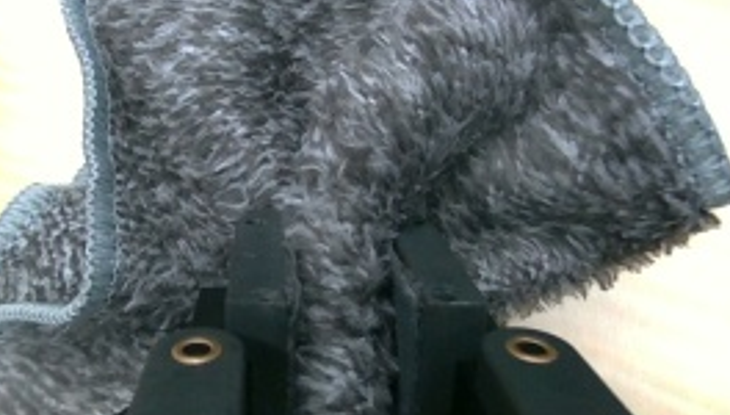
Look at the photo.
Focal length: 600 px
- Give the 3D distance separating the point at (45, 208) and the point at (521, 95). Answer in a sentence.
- The estimated distance from the point at (521, 95) to the point at (45, 208) is 0.087 m.
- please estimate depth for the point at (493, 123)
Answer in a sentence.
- The point at (493, 123) lies at roughly 0.099 m from the camera.
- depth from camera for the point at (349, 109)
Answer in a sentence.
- The camera is separated from the point at (349, 109) by 0.094 m.
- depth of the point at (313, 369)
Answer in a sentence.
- The camera sees the point at (313, 369) at a depth of 0.082 m.
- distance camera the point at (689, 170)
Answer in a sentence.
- Measured from the camera, the point at (689, 170) is 0.096 m away.
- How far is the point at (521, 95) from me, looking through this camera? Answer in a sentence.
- The distance from the camera to the point at (521, 95) comes out to 0.098 m.
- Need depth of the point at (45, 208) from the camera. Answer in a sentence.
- The distance from the camera to the point at (45, 208) comes out to 0.107 m.
